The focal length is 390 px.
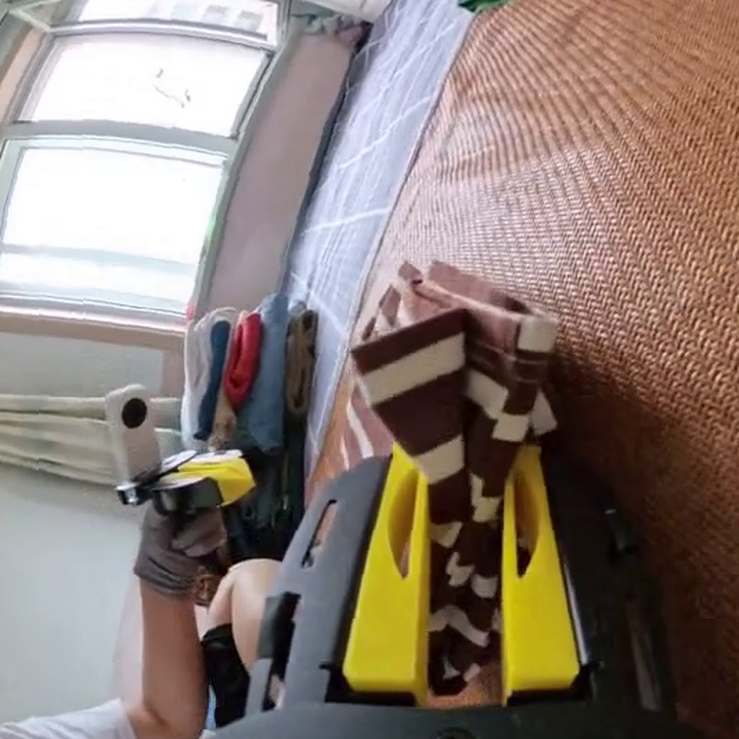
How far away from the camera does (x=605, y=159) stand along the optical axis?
6.86 inches

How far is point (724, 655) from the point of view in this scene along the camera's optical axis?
0.202 feet

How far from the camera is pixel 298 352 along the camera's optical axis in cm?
92.5

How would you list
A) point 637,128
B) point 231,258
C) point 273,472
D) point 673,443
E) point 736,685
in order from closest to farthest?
point 736,685, point 673,443, point 637,128, point 273,472, point 231,258

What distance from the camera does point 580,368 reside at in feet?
0.524

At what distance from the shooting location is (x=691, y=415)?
0.335ft

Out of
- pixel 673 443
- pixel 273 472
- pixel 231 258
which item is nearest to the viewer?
pixel 673 443

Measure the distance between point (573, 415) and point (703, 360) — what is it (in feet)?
0.214

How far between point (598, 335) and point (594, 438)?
0.047 meters

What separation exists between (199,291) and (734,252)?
2277 millimetres

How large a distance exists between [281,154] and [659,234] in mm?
2211

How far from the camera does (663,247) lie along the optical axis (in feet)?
0.425

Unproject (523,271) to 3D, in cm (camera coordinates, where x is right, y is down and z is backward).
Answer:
(8.9, -6.2, -22.1)

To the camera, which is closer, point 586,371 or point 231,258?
point 586,371

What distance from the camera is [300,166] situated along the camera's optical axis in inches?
78.67

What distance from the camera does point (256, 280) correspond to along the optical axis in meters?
2.153

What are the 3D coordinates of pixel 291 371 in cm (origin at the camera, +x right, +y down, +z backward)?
(-17.7, 0.1, -89.8)

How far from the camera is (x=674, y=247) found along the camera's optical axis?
0.408ft

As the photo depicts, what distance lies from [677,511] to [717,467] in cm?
2.2

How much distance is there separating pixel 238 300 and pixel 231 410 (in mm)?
1445

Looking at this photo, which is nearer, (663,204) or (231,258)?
(663,204)

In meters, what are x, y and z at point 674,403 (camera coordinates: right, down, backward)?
(0.107, 0.008, -0.110)

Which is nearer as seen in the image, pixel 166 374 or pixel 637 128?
pixel 637 128
